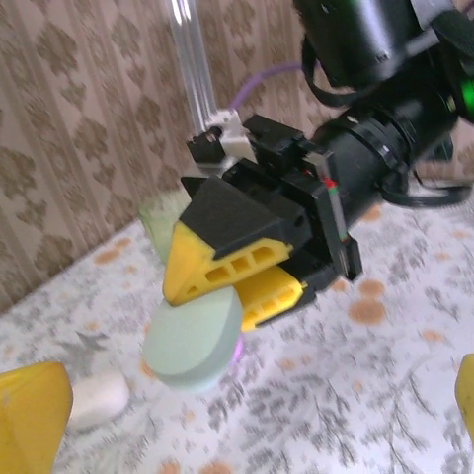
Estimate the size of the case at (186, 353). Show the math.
True size ≈ 4.3 cm
Endpoints: (177, 388), (203, 296)
Apparent size = √((203 - 177)² + (388 - 296)²) = 96 px
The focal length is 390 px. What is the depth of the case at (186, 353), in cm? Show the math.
Distance = focal length · true size / apparent size = 390 · 4.3 / 96 = 17.5 cm
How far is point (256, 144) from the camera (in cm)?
19.8
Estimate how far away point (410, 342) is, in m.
0.36
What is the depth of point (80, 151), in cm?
61.2
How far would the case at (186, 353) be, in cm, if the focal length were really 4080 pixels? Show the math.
Distance = focal length · true size / apparent size = 4080 · 4.3 / 96 = 182.8 cm
